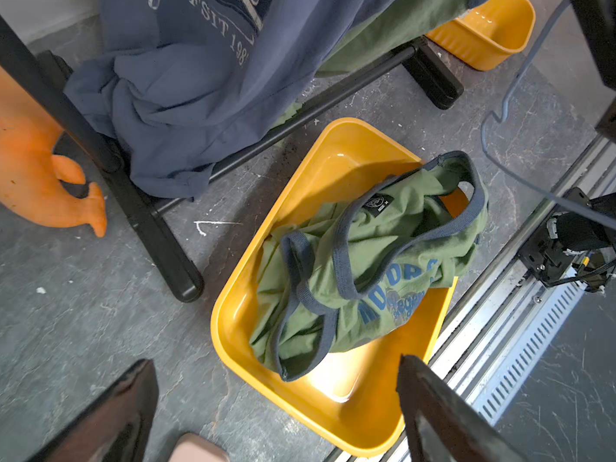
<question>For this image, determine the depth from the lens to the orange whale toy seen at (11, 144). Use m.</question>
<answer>0.294 m</answer>
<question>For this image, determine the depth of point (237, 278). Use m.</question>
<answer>0.335 m</answer>
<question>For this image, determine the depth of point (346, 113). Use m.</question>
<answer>0.510 m</answer>
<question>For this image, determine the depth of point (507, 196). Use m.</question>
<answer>0.557 m</answer>
